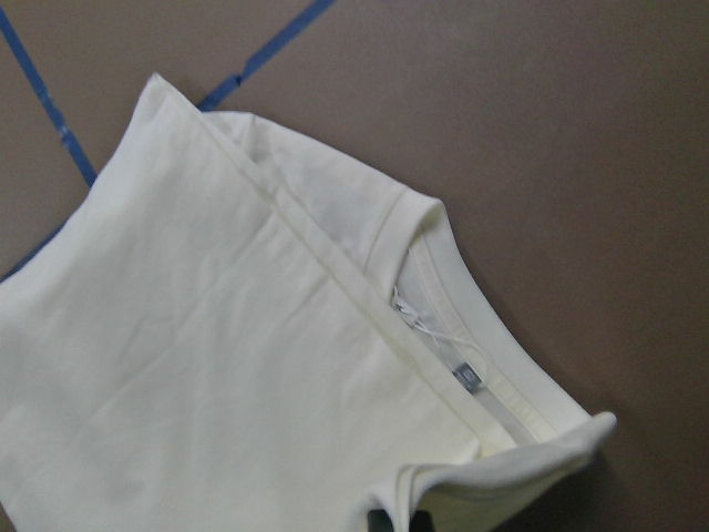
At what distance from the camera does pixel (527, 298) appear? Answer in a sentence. The camera is 269 millimeters from pixel (527, 298).
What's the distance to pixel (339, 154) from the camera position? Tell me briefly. 302 millimeters.
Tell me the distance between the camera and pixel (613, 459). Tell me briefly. Somewhere near 250 millimeters.
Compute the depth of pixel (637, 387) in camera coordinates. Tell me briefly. 252 millimeters from the camera.
